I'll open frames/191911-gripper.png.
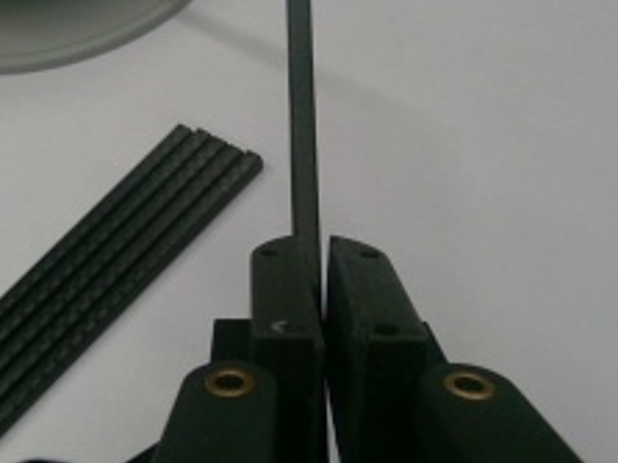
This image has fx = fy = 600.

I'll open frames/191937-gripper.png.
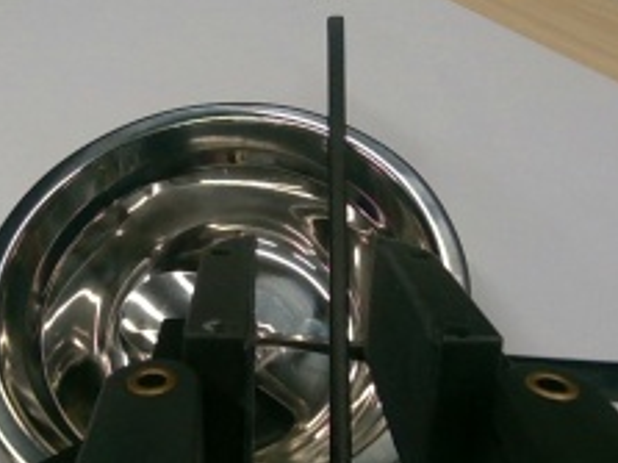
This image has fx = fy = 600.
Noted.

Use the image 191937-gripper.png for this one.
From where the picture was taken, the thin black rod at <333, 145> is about 19.9 centimeters away.
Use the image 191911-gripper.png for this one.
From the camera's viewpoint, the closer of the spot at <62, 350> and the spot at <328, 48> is the spot at <62, 350>.
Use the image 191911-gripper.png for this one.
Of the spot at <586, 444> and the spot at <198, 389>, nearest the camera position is the spot at <198, 389>.
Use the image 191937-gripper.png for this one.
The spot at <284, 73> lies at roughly 29.8 centimeters from the camera.
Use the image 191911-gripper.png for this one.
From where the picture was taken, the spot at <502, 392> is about 7.0 centimeters away.
